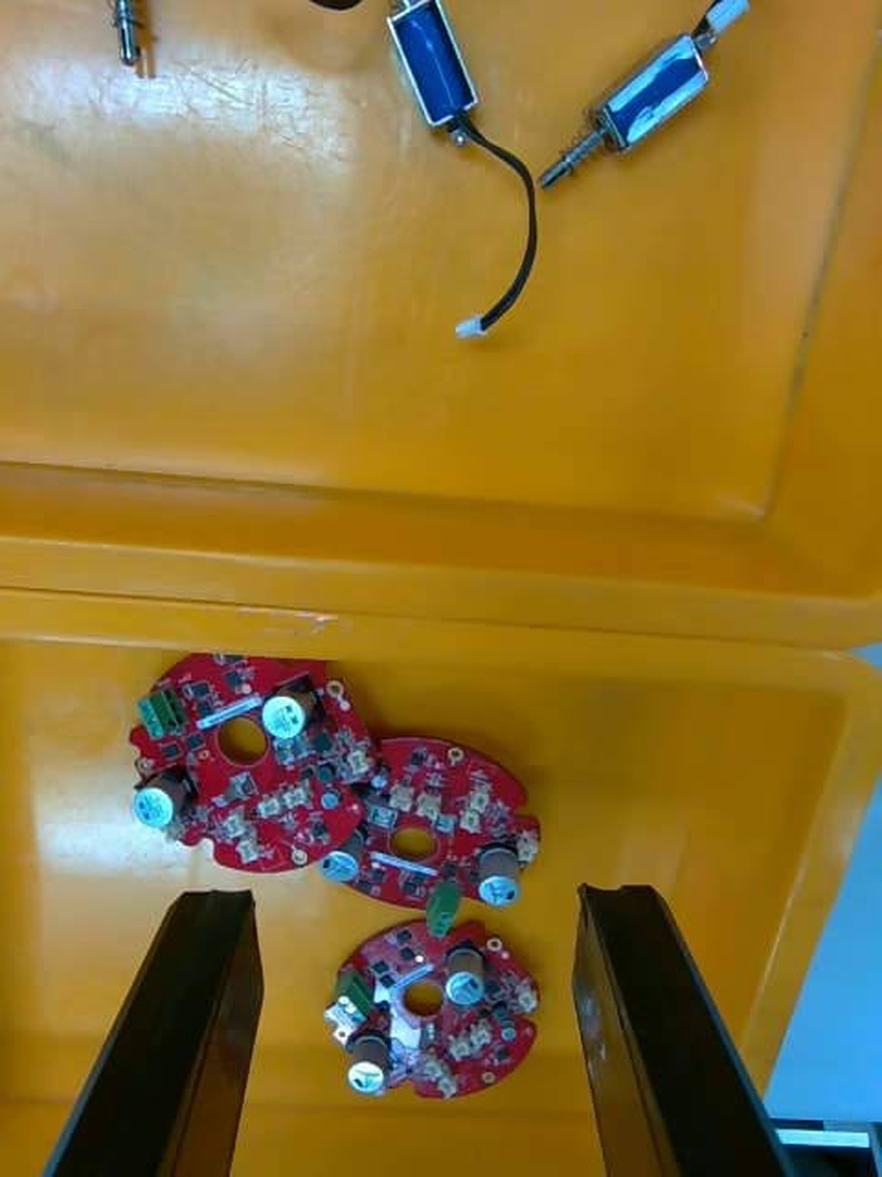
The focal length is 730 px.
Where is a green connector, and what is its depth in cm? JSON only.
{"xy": [441, 909], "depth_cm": 29.4}
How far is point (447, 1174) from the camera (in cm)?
32.7
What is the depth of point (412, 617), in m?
0.201
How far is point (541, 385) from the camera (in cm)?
24.4
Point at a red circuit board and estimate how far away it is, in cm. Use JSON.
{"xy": [285, 806], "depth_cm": 26.8}
